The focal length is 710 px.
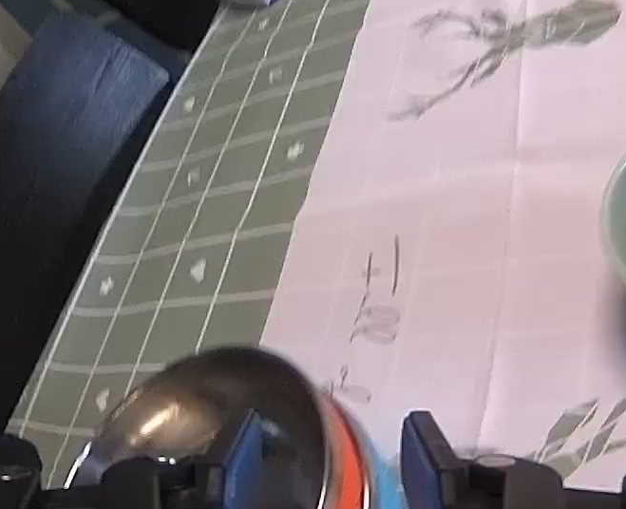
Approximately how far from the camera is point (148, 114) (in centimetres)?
68.5

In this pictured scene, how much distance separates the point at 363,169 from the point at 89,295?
9.56 inches

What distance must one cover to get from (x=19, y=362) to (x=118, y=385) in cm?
13.5

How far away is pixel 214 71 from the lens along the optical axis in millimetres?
638

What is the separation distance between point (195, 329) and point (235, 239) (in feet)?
0.225

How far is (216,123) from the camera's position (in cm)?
58.0

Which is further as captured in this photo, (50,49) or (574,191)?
(50,49)

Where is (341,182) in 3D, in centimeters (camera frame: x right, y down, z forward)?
(1.8, -4.5, 44.5)

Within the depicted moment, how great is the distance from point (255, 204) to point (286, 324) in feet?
0.370

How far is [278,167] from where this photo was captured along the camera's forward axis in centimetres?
49.2

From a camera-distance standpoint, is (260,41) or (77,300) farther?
(260,41)

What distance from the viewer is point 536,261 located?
0.327 m

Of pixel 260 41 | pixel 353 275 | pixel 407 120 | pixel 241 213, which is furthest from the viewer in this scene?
pixel 260 41

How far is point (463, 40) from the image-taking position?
0.461 metres

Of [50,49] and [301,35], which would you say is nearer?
[301,35]

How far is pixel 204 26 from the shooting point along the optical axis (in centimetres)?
77.9

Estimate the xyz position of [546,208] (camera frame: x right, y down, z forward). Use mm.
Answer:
(116, -23, 341)

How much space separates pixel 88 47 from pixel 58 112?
0.078m

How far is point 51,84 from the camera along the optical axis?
0.638 m

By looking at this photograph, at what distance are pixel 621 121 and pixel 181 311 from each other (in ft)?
0.958

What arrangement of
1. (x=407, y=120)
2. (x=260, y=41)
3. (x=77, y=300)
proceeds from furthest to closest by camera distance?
1. (x=260, y=41)
2. (x=77, y=300)
3. (x=407, y=120)

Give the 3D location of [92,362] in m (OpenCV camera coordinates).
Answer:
(-0.156, 0.076, 0.483)

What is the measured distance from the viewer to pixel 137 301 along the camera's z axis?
495 millimetres
